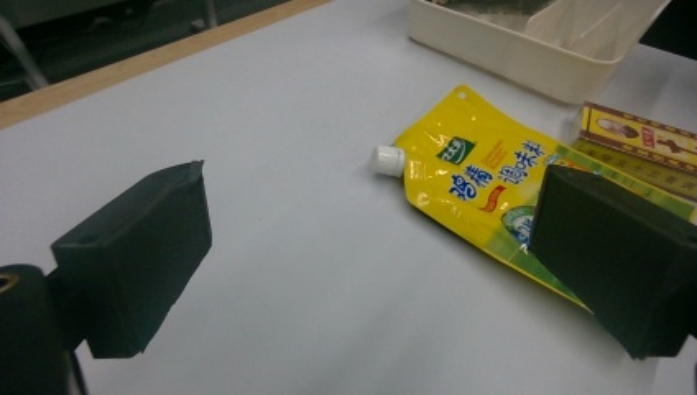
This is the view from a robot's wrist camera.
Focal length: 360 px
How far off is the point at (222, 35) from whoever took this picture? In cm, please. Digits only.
42.3
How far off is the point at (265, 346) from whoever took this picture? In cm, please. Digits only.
18.5
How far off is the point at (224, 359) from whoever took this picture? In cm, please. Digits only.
17.9
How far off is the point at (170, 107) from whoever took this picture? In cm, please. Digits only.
31.4
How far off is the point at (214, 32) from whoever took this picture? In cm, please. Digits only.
43.4
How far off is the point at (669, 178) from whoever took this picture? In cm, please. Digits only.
27.6
